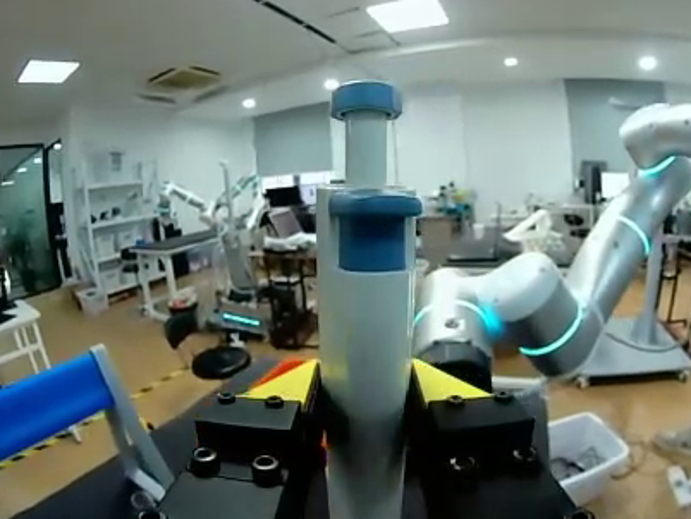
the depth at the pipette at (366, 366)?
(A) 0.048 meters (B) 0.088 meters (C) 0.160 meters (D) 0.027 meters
B
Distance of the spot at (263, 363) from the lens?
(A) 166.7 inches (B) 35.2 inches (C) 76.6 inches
B
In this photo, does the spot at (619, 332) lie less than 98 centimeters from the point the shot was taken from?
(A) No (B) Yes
A
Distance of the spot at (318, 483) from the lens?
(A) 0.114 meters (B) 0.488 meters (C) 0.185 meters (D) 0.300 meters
B
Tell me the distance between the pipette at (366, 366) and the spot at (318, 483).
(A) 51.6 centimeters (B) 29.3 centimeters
A
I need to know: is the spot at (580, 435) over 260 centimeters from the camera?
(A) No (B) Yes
A
